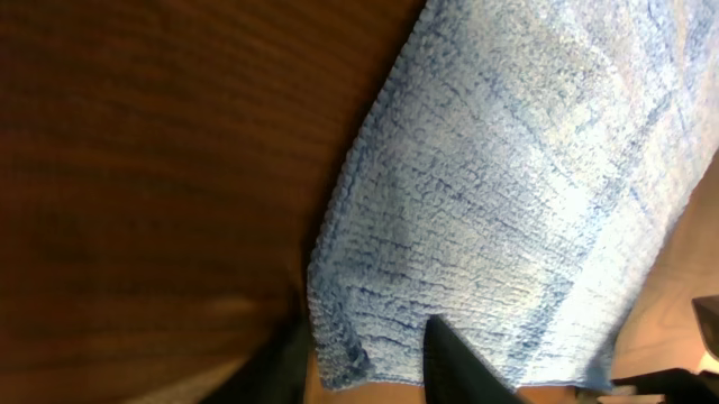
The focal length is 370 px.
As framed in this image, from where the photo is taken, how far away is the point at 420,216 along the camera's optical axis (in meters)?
0.108

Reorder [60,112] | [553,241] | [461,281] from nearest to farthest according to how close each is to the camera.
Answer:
[60,112] < [461,281] < [553,241]

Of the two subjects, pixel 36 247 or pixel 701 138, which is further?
pixel 701 138

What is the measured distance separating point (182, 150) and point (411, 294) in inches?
3.15

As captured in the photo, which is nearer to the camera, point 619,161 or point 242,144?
point 242,144

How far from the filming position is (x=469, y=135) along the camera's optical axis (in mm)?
109

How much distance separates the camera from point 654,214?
0.241m

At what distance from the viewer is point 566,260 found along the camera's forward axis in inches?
7.11

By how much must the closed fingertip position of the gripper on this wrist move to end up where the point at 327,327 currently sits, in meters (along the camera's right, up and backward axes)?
(-0.008, 0.001, -0.001)

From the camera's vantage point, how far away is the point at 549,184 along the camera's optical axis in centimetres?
14.6

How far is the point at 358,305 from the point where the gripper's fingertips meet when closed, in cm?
1.1

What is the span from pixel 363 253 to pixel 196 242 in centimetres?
4.3

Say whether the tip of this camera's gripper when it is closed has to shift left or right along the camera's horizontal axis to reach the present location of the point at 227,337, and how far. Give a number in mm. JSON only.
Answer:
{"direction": "left", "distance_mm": 31}

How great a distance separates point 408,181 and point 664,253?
0.296 m

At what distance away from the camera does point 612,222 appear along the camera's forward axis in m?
0.201

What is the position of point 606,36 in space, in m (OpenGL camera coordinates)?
(0.090, 0.062, -0.134)

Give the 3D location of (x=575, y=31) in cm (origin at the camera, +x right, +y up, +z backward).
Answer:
(7.2, 5.8, -12.2)

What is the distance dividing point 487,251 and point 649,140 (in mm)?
133

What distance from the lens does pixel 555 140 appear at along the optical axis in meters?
0.138

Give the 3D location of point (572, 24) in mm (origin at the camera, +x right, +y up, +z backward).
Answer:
(70, 59, -120)

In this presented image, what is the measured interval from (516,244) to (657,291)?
0.264 meters

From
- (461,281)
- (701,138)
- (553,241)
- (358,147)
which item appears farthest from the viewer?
(701,138)

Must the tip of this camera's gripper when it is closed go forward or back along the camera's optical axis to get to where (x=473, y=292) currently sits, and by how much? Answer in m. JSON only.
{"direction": "forward", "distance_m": 0.043}

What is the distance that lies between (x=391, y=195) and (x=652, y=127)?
17.4 cm

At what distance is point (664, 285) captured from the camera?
1.055 ft

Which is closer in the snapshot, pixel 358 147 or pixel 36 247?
pixel 36 247

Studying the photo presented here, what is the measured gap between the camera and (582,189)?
165 mm
